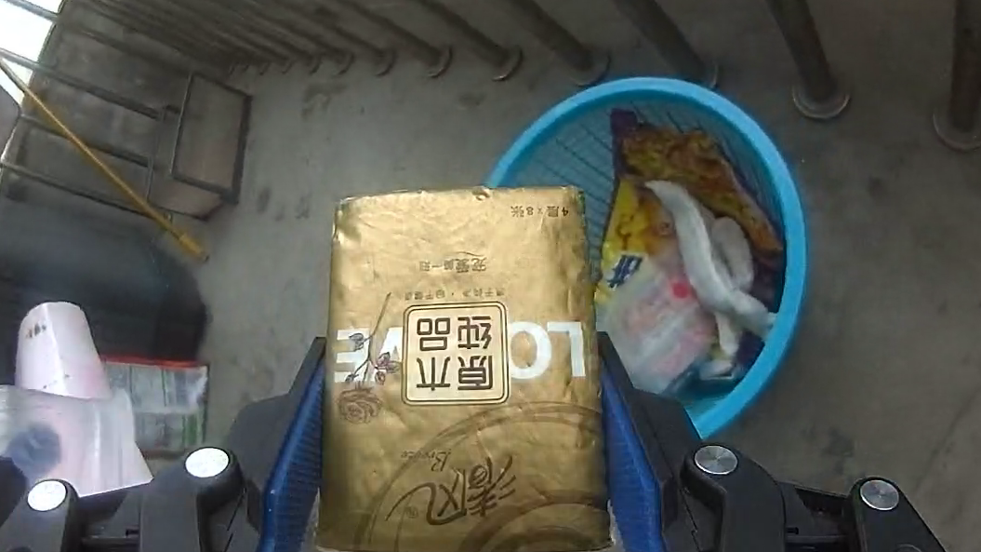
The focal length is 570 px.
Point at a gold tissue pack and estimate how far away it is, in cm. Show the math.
Location: (464, 412)
Endpoints: (329, 372), (597, 372)
Apparent size = 597 - 329 = 268 px
Real size ≈ 4.9 cm
Distance = focal length · real size / apparent size = 570 · 4.9 / 268 = 10.4 cm
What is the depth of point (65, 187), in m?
1.37
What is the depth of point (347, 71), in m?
1.08
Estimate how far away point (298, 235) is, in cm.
103.0
